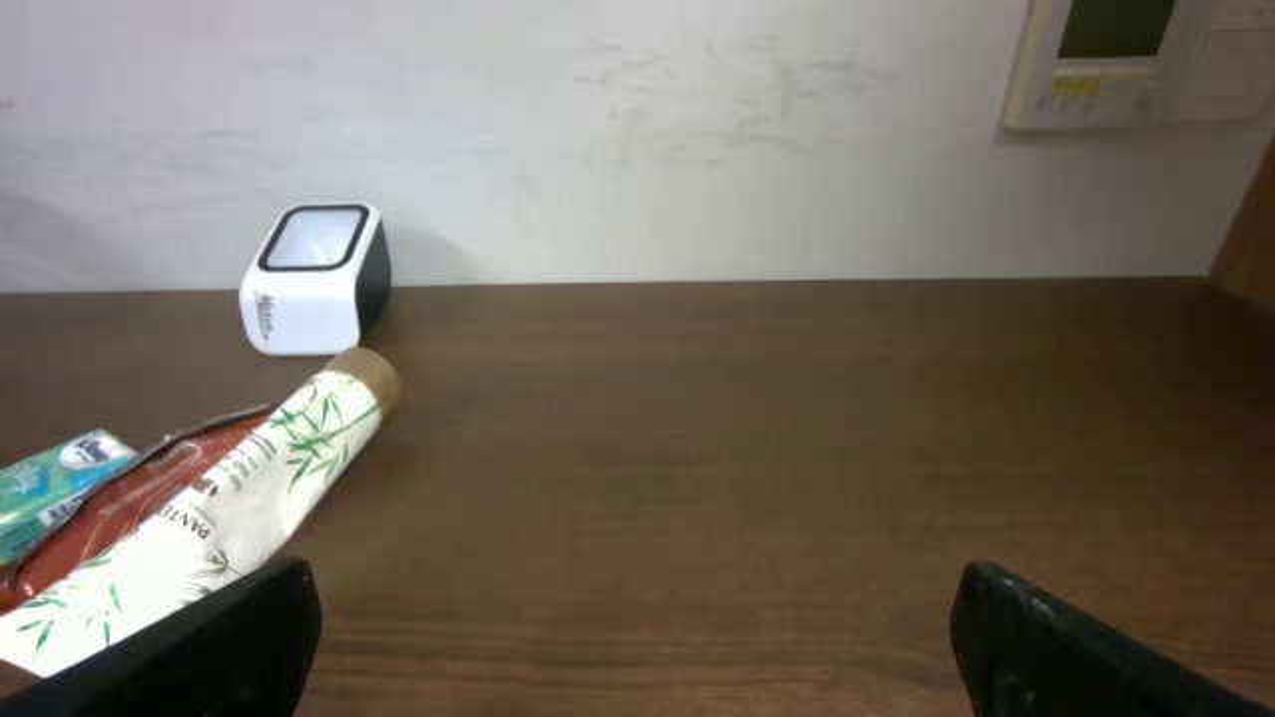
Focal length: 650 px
Q1. If the robot grabbed the white barcode scanner when it meant to grab the teal packet at pixel (46, 480), did it err to the left or right?
A1. Right

Q2. Which side of the teal packet at pixel (46, 480) do I nudge, left or right, so it ends up closer to the middle of the image?
A2. Left

Q3. Should a person facing the camera turn right to look at the white barcode scanner?
A3. Yes

